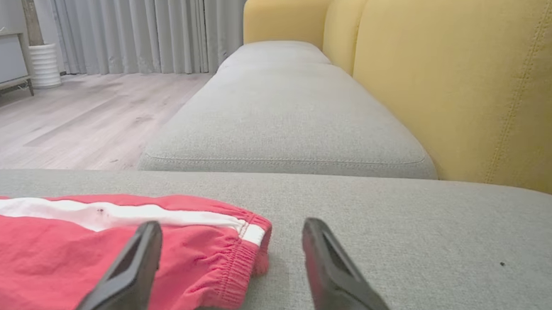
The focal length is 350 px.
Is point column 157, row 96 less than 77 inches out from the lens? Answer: Nope
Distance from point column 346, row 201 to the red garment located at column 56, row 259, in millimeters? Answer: Around 281 millimeters, point to point.
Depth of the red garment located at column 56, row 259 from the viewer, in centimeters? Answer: It's roughly 21.5 centimeters from the lens.
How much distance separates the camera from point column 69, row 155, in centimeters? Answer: Roughly 151.2 centimeters.
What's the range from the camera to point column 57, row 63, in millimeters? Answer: Depth: 3090 millimeters.
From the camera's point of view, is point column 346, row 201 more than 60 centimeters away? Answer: Nope
